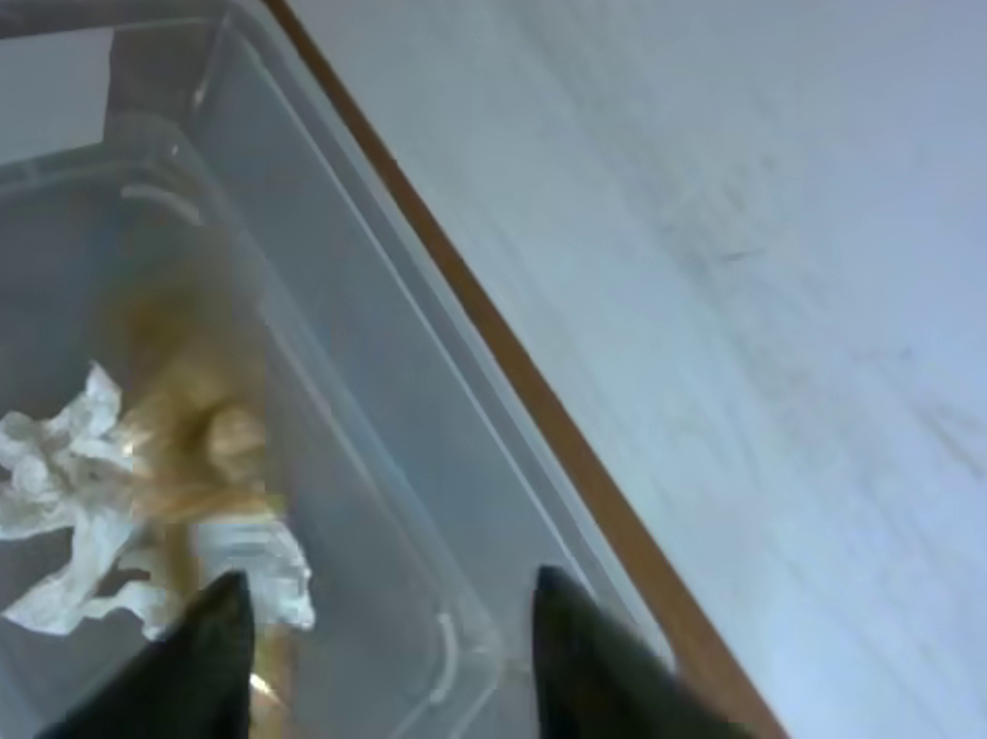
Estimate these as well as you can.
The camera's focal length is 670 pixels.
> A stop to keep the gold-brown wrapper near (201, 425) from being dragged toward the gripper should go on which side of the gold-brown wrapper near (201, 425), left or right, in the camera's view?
right
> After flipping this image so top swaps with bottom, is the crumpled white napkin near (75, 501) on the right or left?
left
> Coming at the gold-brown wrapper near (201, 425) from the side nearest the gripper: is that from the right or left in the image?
right
